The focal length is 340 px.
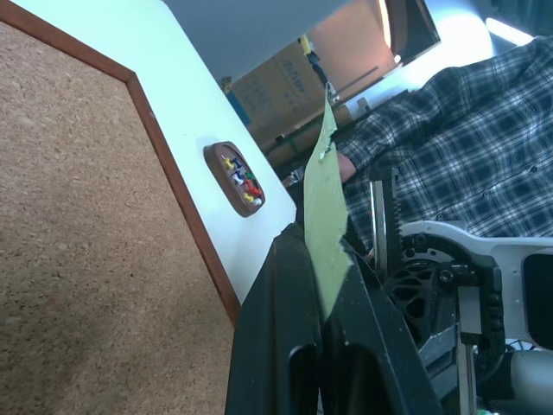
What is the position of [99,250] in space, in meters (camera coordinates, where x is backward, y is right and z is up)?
(-0.159, -0.082, -0.019)

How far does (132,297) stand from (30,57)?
5.55 inches

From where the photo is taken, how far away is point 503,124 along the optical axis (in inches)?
27.95

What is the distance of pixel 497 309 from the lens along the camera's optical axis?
0.143 m

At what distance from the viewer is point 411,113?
2.550 ft

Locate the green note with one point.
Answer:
[327, 199]

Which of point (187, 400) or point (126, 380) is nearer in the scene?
point (126, 380)

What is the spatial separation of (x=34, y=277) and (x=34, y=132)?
7.4 cm

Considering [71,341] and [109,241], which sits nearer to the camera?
[71,341]

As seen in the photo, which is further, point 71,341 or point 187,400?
point 187,400

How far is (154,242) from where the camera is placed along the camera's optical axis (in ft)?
0.646

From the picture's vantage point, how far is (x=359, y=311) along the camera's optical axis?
6.2cm

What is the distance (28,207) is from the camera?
0.137 meters

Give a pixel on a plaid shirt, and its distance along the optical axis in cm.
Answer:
(467, 130), 73.2 cm

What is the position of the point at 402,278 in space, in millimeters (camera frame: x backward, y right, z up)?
(-149, 55, -30)

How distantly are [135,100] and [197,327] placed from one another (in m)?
0.178

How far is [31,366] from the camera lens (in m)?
0.111

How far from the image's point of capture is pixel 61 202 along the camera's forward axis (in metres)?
0.153

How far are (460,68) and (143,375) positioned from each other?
0.890m
